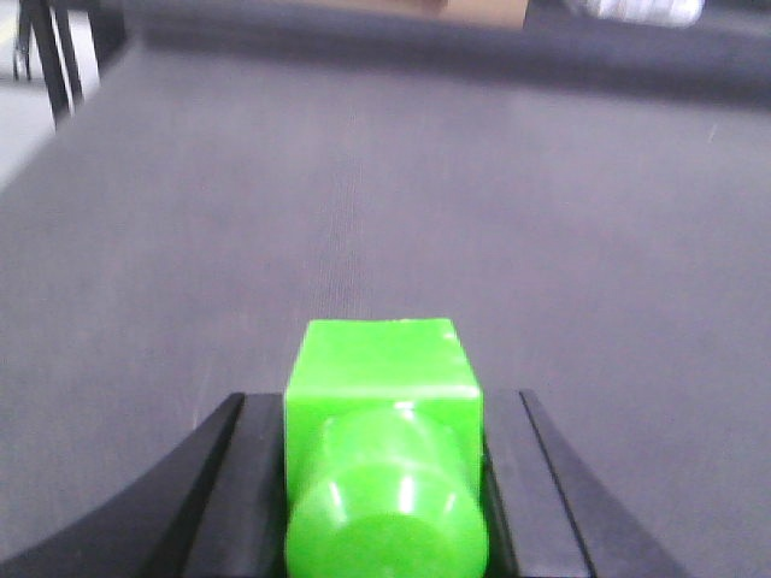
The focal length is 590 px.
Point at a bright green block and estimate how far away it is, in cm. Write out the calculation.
Pixel: (383, 397)
Opposite edges: (286, 450), (481, 448)
Size in the image = √((481 - 286)² + (450 - 448)²) = 195 px
Real size ≈ 3.1 cm
Depth = focal length · real size / size in the image = 590 · 3.1 / 195 = 9.4 cm
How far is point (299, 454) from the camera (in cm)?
9.5
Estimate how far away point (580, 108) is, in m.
0.822
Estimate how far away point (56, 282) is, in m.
0.449
